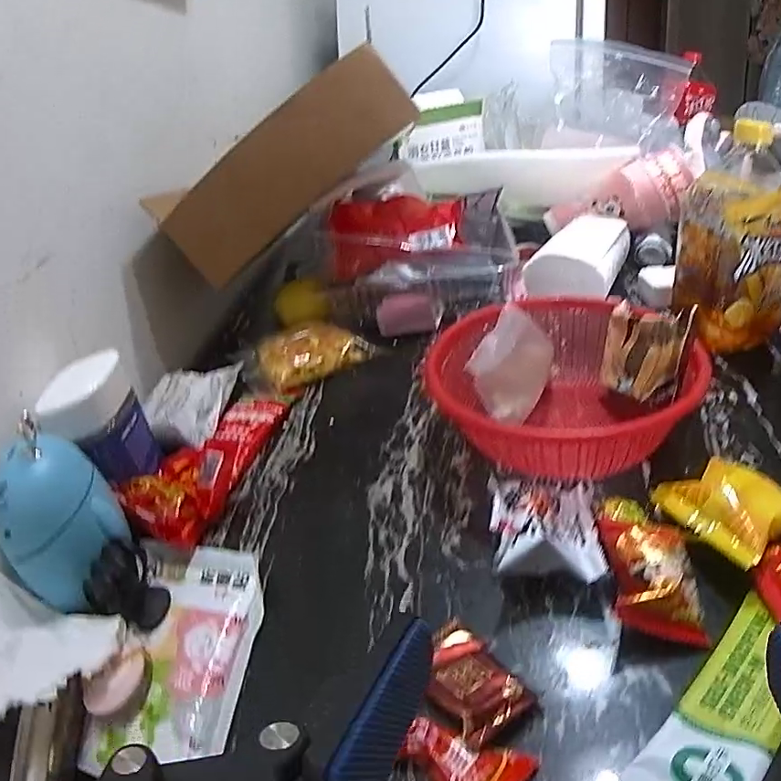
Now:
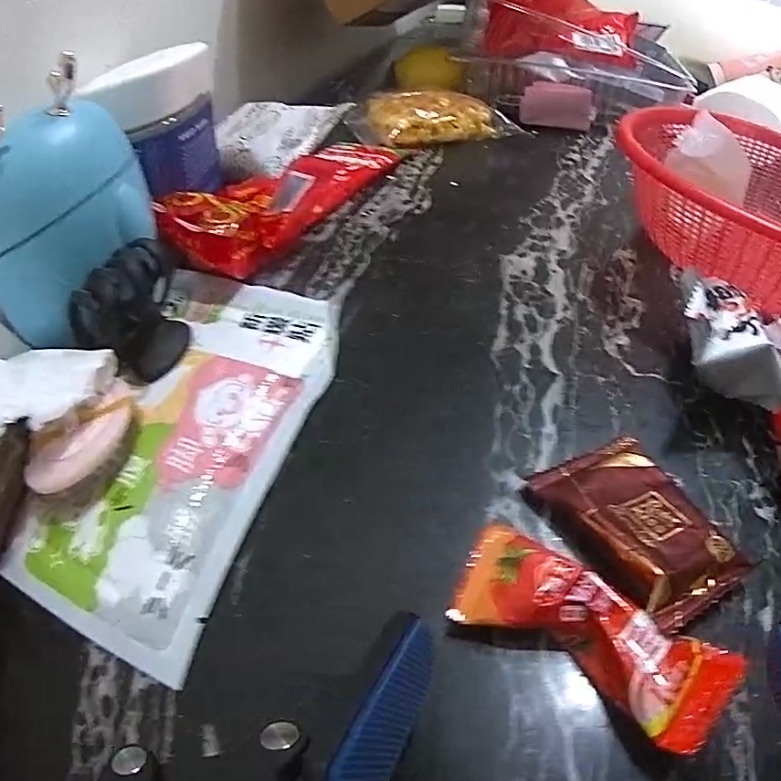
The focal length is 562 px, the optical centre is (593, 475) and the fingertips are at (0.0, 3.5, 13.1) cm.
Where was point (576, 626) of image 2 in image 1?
[419, 754]
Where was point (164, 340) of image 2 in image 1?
[152, 601]
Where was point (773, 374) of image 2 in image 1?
[557, 555]
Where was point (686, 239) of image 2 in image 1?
[491, 446]
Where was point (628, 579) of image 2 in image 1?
[451, 720]
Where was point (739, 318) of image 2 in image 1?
[526, 517]
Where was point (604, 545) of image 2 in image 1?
[435, 701]
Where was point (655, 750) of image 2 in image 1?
out of view
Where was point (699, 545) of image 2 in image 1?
[496, 690]
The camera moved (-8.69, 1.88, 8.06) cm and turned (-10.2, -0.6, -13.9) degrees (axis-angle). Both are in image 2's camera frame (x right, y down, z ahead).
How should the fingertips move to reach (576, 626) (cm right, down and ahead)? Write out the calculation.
Same point in image 1: (419, 754)
Lens distortion: too large to triangulate
Depth ≈ 14.0 cm
Right of the camera = (x - centre x) × depth / focal length = (576 - 593) × 14.0 / 562 = -0.4 cm
Down from the camera = (y - centre y) × depth / focal length = (626 - 475) × 14.0 / 562 = 3.8 cm
Offset = (right, down, depth) - fingertips = (-0.4, 3.8, 14.0) - (0.0, 3.5, 13.1) = (-0.4, 0.3, 0.9) cm
Between the fingers? maybe
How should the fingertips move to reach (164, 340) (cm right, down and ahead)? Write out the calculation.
Same point in image 1: (152, 601)
Lens distortion: too large to triangulate
Depth ≈ 16.9 cm
Right of the camera ≈ -16.9 cm
Down from the camera ≈ -5.3 cm
Offset = (right, down, depth) - fingertips = (-16.9, -5.3, 16.9) - (0.0, 3.5, 13.1) = (-16.9, -8.8, 3.8) cm
Between the fingers? no
